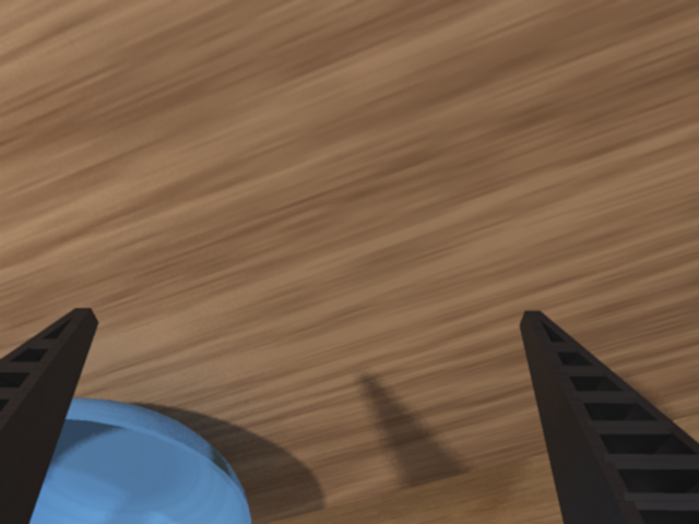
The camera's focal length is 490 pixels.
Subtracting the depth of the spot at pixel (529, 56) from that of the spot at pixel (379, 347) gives 6 cm.
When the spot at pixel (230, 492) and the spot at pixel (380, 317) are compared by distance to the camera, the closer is the spot at pixel (380, 317).
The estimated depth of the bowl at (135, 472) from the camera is 26 cm.
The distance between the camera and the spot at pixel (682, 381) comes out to 24 cm.
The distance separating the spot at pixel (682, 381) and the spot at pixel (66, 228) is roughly 29 cm.
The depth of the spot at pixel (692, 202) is 19 cm.
